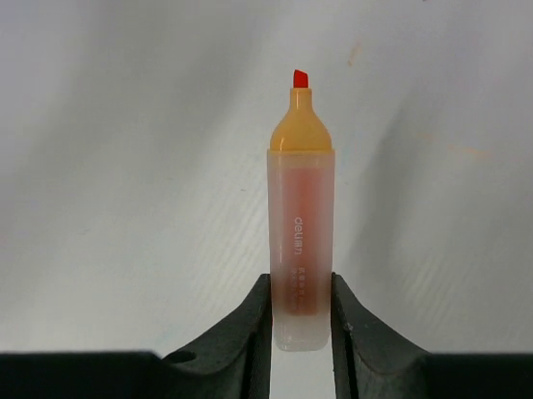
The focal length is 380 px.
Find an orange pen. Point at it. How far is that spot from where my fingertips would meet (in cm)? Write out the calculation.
Where the fingertips would meet: at (301, 285), depth ≈ 14.9 cm
Orange pen: at (301, 154), depth ≈ 11.9 cm
Forward = object depth - fingertip depth = 11.9 - 14.9 = -3.0 cm
Right of the fingertips ≈ 0.0 cm
Down from the fingertips ≈ -4.5 cm
Distance = √(forward² + right² + down²) = √((-3.0)² + 0.0² + (-4.5)²) = 5.4 cm
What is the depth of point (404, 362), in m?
0.07
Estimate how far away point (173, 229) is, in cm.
22.7
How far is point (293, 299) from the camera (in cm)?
13.4
